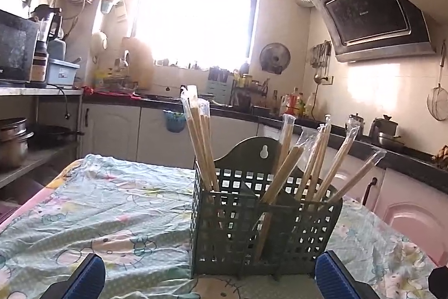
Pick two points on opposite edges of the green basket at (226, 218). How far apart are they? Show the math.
Physical span ≈ 17.6 cm
Edge pixels: (262, 274), (271, 138)
Apparent span = √((271 - 262)² + (274 - 138)²) = 136 px
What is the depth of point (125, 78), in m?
1.916
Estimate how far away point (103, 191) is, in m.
0.489
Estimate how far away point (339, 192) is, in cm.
28.0
